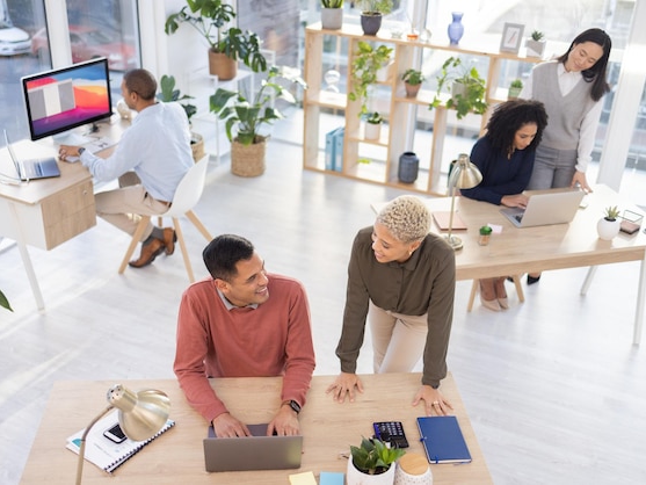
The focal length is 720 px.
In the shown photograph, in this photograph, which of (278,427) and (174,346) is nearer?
(278,427)

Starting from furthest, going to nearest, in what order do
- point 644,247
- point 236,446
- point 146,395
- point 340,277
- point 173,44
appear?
point 173,44 → point 340,277 → point 644,247 → point 236,446 → point 146,395

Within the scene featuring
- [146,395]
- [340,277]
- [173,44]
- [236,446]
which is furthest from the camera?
[173,44]

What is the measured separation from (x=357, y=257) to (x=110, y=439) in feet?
3.33

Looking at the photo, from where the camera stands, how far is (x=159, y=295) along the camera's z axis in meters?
4.36

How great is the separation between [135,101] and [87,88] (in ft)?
1.85

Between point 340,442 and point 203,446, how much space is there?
1.38ft

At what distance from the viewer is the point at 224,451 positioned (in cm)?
207

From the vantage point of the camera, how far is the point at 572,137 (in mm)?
4151

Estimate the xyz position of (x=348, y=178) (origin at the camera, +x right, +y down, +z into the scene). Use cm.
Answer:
(21, -53, 601)

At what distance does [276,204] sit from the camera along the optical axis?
5.48 m

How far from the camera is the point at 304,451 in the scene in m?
2.19

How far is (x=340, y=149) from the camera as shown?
5.98 metres

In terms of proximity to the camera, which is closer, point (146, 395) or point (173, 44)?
point (146, 395)

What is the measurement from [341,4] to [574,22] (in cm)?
169

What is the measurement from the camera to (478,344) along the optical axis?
4054mm

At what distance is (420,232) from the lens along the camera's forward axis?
91.7 inches

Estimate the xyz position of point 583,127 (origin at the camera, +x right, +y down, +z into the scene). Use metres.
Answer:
(1.48, -0.65, 4.10)

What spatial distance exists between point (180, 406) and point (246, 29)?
454cm

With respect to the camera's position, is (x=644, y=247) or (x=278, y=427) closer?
(x=278, y=427)

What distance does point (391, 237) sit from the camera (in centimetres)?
234

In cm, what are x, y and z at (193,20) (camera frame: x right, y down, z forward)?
(-103, -176, 574)

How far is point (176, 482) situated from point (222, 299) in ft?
2.01
